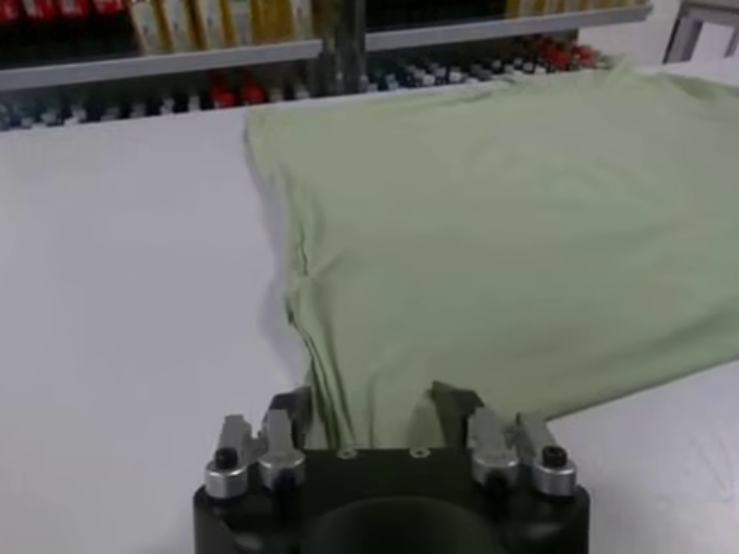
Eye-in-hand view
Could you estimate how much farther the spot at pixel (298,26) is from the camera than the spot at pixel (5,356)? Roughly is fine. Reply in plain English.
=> Looks like 94 centimeters.
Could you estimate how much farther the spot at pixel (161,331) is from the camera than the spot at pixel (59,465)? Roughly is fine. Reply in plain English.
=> Looks like 7 centimeters.
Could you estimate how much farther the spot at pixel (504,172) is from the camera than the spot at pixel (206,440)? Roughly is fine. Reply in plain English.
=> Looks like 22 centimeters.
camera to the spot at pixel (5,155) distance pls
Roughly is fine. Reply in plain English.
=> Close to 48 centimeters.
